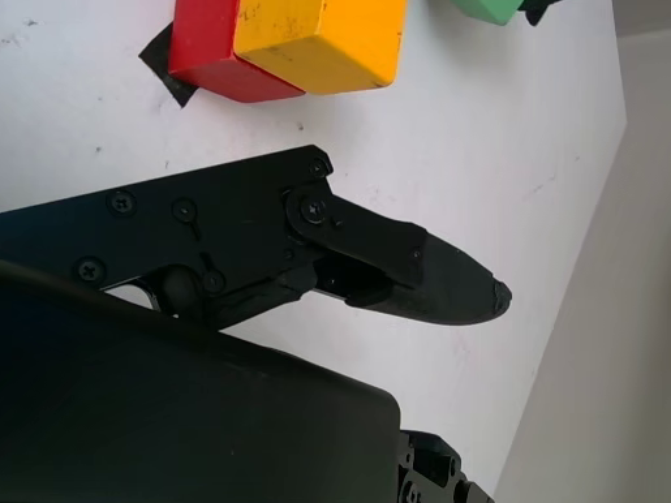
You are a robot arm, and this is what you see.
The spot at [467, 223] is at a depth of 0.485 meters.
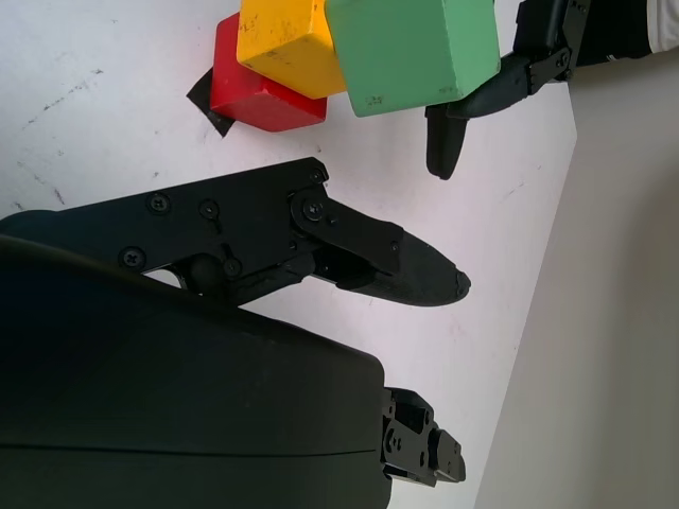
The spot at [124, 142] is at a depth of 0.199 meters.
